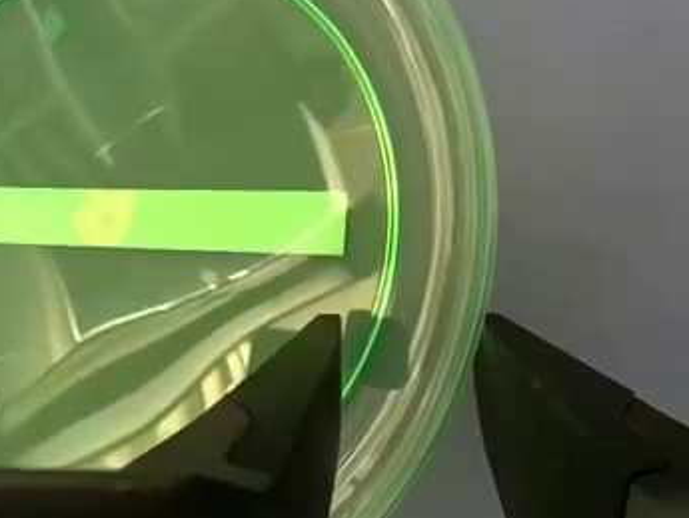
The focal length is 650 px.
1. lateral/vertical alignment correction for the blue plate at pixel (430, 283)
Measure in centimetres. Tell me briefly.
I don't see a blue plate.
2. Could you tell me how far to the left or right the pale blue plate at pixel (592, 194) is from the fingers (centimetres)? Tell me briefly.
There isn't a pale blue plate in this view.
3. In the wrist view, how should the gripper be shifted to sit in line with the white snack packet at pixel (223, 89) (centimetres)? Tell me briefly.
I don't see the white snack packet anywhere in the frame.
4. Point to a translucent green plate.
(122, 183)
